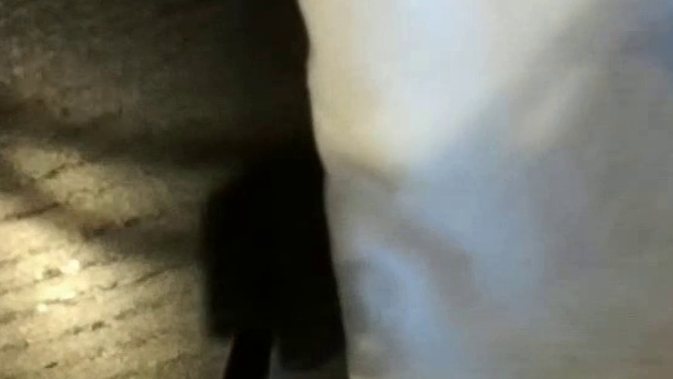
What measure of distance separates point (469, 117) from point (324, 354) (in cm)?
5.5

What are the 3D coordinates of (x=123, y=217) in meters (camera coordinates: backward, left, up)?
(-0.169, 0.039, -0.005)

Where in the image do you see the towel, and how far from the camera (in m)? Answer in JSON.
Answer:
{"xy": [550, 290], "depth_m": 0.162}

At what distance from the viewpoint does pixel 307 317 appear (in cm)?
17.3

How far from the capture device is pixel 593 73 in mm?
153

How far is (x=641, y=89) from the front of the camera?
154mm

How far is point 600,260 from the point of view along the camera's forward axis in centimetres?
16.2

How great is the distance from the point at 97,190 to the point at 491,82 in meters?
0.074

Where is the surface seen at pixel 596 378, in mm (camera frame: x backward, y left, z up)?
(-167, -49, -35)

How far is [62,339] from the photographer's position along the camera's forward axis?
0.174 metres

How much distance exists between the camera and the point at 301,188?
168mm

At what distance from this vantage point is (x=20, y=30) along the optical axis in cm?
16.3

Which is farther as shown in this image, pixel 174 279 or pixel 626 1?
pixel 174 279

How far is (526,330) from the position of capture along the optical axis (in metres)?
0.164
